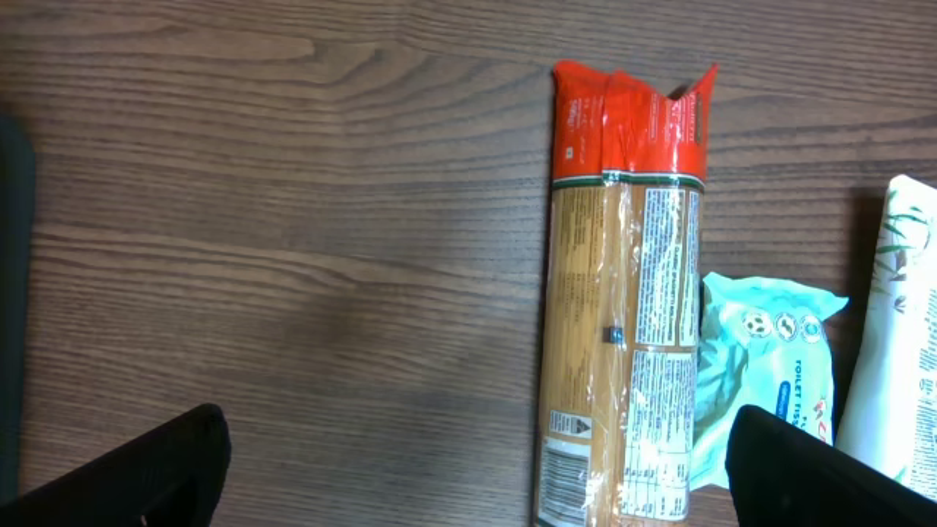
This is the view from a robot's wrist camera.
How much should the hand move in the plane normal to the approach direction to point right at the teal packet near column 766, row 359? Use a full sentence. The sideways and vertical offset from the gripper's axis to the teal packet near column 766, row 359 is 15.1 centimetres to the right and 7.6 centimetres down.
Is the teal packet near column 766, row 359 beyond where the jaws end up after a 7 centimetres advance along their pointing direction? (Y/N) Y
